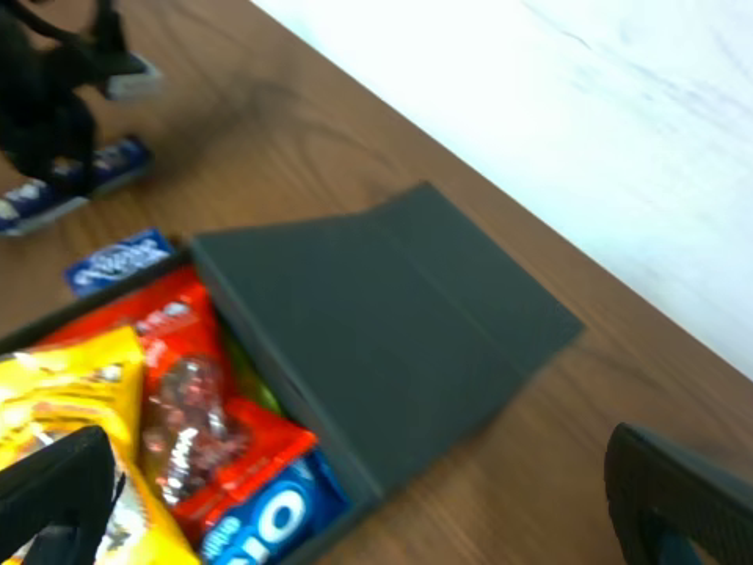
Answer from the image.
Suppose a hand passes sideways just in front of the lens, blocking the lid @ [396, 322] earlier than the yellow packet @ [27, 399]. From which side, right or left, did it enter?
right
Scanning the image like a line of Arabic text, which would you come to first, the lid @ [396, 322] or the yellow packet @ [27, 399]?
the lid
